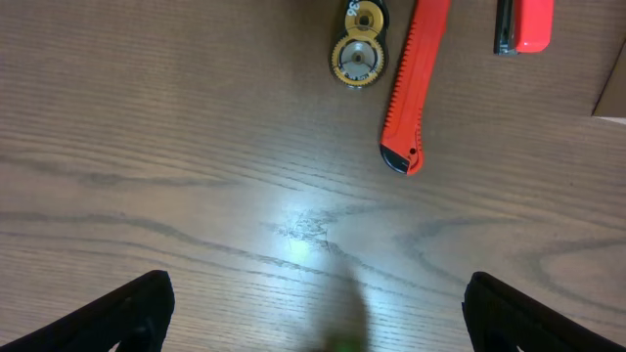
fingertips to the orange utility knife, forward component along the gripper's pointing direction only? 17.1 centimetres
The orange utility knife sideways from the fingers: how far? Right by 7.0 centimetres
